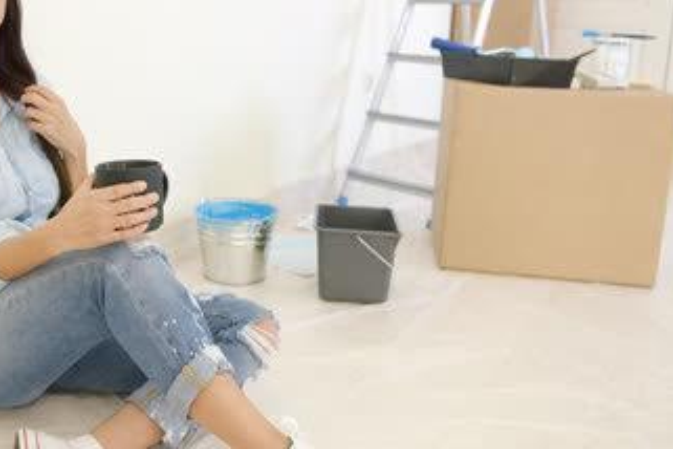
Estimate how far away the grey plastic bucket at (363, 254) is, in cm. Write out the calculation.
Edges: (359, 206), (359, 303)
True size ~ 27.1 cm
Size in pixels = 303 - 206 = 97 px
Focal length ~ 710 px
Distance = focal length * true size / size in pixels = 710 * 27.1 / 97 = 198.4 cm
